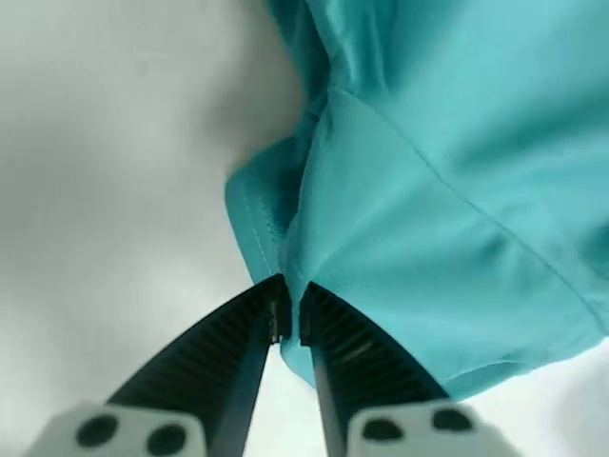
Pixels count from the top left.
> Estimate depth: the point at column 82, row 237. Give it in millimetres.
About 158 mm.
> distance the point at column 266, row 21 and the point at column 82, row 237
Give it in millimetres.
Somewhere around 101 mm.
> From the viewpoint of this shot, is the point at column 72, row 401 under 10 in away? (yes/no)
yes
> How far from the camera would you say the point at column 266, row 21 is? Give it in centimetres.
Maybe 14.3 cm.
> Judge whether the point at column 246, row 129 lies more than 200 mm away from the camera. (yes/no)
no
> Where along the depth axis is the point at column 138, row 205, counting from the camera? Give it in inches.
I'd estimate 6.1 in.
